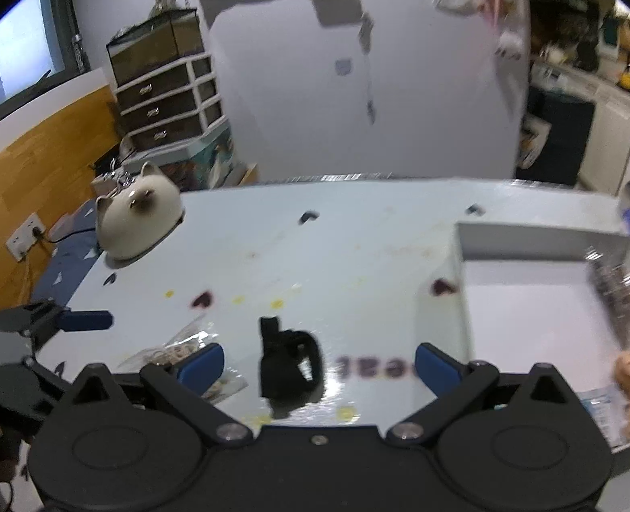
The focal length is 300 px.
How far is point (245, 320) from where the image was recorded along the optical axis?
1.077ft

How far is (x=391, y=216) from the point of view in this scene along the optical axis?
0.425 metres

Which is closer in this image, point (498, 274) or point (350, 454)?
point (350, 454)

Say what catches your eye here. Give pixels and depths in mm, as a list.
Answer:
- white tray (523, 314): 266 mm

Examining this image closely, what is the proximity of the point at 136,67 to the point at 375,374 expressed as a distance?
1.146 meters

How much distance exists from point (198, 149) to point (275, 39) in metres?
0.476

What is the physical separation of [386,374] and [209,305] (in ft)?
0.741

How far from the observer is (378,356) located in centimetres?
27.1

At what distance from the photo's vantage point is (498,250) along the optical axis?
0.324m

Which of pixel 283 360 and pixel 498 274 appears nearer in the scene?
pixel 283 360

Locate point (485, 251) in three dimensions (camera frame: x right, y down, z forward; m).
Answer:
(0.210, -0.008, 0.328)

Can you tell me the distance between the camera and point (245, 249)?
1.387 feet

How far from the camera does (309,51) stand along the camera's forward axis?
861 mm

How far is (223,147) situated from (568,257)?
111.7 cm

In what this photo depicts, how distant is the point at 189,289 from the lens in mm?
378

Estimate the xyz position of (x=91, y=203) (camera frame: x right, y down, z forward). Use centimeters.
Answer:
(-78.1, -19.5, 82.1)

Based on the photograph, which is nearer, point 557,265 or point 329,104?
point 557,265

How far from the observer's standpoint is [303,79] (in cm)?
93.9
